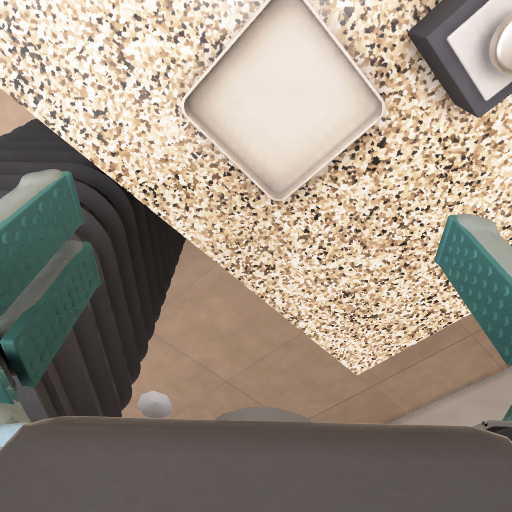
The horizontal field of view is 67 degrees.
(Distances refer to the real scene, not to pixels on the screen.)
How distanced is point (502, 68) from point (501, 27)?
0.028 metres

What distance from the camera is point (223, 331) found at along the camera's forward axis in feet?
6.071

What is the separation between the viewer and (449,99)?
0.393 m

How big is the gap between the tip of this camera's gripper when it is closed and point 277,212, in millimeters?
341

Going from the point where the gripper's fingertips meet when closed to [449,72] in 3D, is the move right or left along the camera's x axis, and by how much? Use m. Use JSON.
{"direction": "right", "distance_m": 0.163}

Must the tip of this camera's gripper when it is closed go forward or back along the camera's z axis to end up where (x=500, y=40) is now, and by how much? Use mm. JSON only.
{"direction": "forward", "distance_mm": 154}

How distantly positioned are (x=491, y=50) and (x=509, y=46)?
12mm

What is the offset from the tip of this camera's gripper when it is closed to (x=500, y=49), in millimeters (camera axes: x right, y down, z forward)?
(181, -147, 156)

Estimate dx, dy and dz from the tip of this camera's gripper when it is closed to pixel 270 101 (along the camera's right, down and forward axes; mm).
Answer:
(12, -151, 263)

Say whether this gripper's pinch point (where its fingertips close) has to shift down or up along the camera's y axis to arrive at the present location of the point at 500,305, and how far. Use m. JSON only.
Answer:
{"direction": "down", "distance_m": 0.020}

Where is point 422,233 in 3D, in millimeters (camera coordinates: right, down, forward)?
(207, -28, 480)

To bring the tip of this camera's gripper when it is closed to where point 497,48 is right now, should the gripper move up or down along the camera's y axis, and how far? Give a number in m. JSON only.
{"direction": "up", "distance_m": 0.148}

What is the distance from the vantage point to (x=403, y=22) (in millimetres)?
357

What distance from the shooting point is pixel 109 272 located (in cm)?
52.2

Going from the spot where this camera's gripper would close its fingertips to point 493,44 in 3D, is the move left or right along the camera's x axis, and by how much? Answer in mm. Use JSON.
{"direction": "right", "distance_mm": 177}

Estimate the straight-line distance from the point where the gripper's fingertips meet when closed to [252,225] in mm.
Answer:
350

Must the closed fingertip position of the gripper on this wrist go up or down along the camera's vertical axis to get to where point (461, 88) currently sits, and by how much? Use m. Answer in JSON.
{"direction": "up", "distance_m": 0.138}

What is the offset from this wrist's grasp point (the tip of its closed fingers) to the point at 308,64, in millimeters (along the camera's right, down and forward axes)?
(49, -179, 243)

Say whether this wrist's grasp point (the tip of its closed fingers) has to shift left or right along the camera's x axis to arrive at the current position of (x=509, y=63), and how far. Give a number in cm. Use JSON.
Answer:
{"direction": "right", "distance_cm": 19.1}
